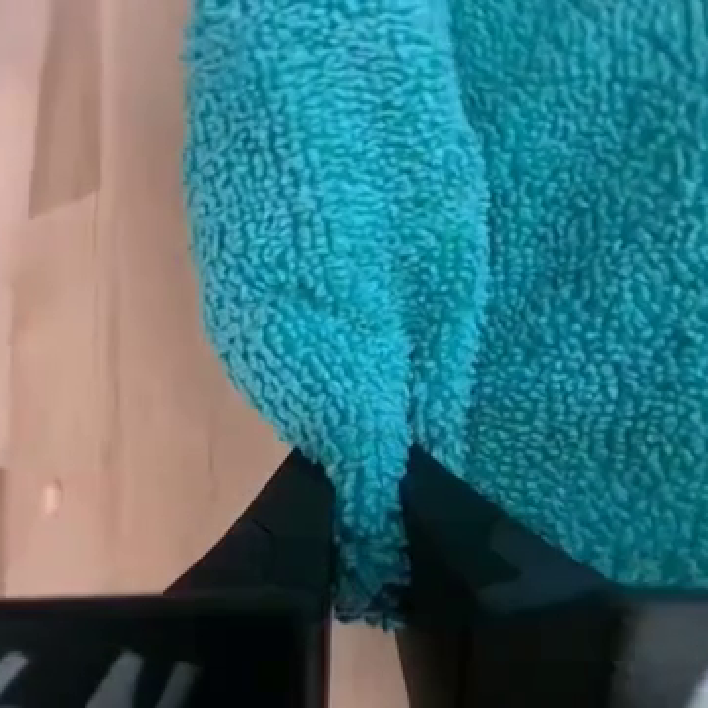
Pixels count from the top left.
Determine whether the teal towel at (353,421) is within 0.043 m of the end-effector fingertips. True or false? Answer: true
